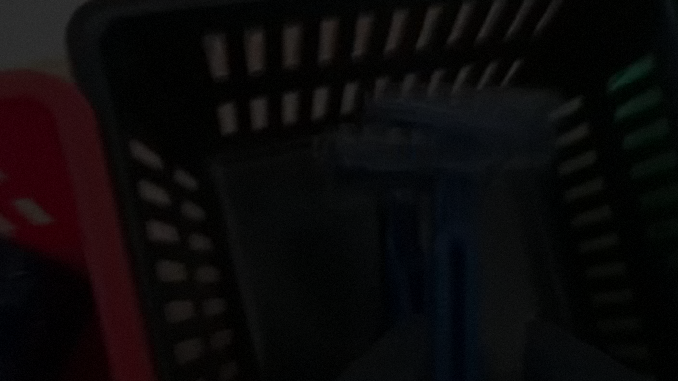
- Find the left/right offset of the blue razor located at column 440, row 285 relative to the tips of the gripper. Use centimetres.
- Left: 0.7 cm.
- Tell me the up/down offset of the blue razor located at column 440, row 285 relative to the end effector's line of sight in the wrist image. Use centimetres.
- Up: 1.1 cm.
